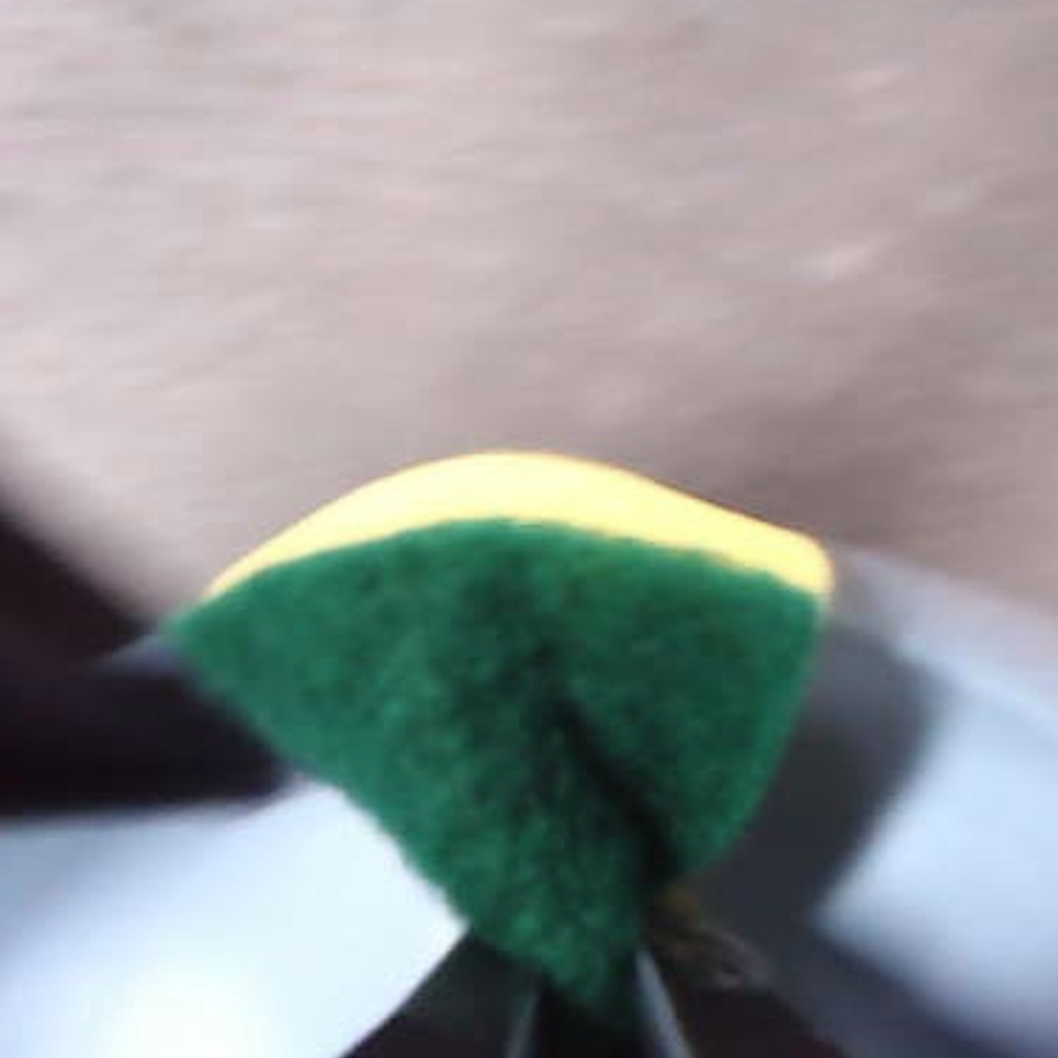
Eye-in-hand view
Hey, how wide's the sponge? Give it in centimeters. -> About 5.0 centimeters.
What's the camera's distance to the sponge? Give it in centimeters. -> That's 10.3 centimeters.
